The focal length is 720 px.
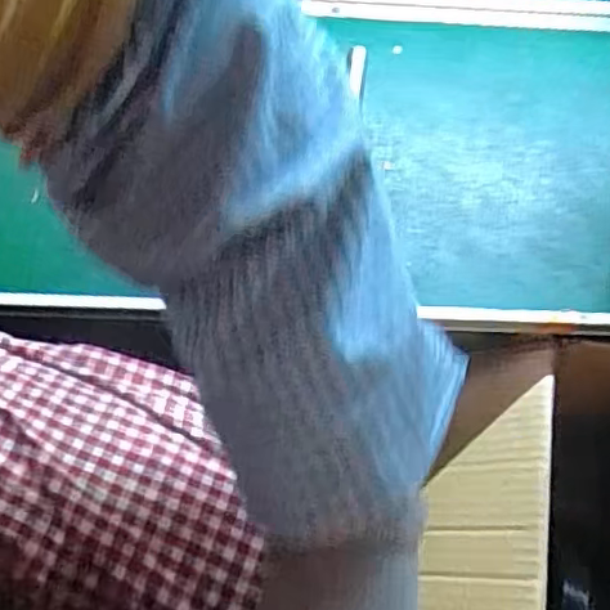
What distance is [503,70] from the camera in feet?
2.195

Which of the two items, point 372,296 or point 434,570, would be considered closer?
point 372,296

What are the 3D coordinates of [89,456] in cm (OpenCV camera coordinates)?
(-10.6, 7.3, 37.6)

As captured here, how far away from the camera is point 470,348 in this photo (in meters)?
0.577

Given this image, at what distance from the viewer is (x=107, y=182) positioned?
247 mm

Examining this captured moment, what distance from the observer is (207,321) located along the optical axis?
255 mm

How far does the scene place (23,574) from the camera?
1.138 ft

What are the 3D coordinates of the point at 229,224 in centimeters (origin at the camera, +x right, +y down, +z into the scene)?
(-2.5, -2.7, 24.0)

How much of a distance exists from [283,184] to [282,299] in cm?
3.9

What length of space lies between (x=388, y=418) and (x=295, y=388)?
34mm

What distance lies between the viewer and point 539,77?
2.189ft

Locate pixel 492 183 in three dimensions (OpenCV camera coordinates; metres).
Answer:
(0.159, -0.103, 0.600)

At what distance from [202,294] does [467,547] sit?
0.352m

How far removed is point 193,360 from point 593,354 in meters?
0.401

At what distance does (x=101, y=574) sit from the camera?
34.5cm

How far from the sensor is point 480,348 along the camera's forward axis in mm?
575

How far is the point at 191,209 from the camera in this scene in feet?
0.796

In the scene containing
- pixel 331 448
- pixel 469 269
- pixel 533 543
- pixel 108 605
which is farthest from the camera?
pixel 469 269

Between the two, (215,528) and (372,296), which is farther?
(215,528)

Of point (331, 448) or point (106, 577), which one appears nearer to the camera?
point (331, 448)

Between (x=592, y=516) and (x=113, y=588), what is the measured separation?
1.234 ft

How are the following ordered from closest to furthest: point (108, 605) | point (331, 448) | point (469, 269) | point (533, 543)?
point (331, 448), point (108, 605), point (533, 543), point (469, 269)

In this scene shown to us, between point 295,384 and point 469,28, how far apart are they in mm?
555
